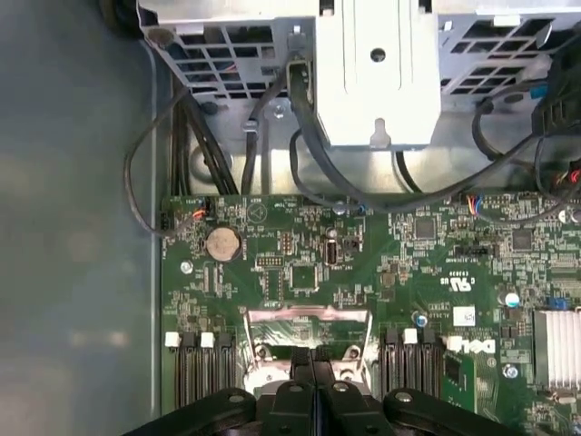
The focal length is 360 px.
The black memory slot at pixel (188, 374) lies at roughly 21.8 cm from the camera.
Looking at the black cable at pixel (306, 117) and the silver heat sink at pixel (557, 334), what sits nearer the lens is the black cable.
